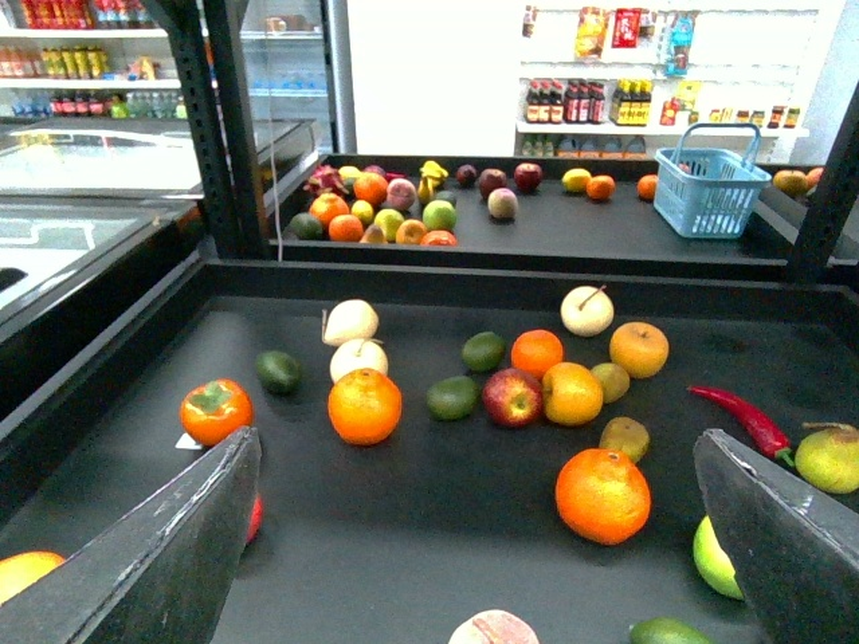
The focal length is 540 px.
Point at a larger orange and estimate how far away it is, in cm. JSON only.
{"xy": [371, 187], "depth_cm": 162.8}
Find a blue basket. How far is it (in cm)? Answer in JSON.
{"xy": [708, 197], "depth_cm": 143.2}
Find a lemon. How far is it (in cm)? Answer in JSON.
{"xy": [577, 177], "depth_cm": 177.8}
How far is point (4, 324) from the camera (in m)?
0.681
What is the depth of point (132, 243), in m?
0.910
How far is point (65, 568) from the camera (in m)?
0.064
